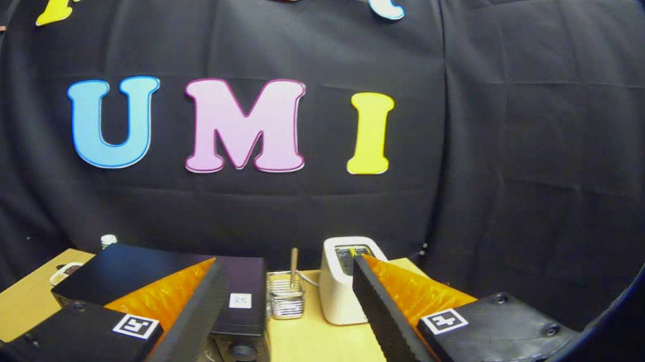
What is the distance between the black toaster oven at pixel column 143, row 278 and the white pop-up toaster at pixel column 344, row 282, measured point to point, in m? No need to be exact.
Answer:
About 0.33 m apart.
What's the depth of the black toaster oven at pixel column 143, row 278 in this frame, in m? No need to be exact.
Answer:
0.33 m, roughly.
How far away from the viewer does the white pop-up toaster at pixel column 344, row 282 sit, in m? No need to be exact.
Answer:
I'd say 0.45 m.
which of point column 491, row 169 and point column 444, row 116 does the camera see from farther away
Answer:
Point column 444, row 116 is deeper.
